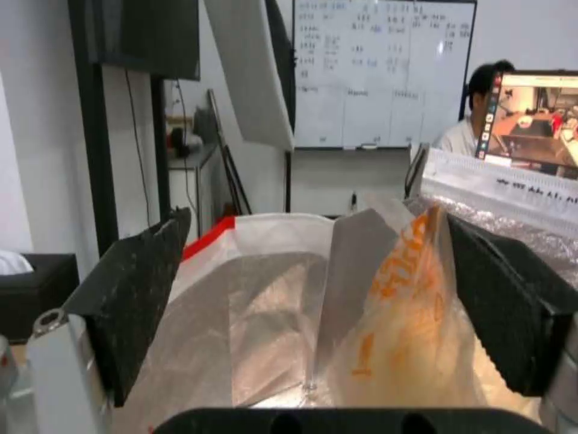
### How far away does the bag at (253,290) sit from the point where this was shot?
It's roughly 1.0 ft from the lens.

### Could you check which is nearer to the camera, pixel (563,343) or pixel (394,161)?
Pixel (563,343) is closer to the camera.

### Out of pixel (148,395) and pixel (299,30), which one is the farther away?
I think pixel (299,30).

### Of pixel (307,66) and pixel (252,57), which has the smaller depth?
Pixel (252,57) is closer to the camera.

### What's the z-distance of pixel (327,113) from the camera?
8.7 ft from the camera.

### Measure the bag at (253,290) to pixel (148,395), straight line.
It comes to 0.4 ft.

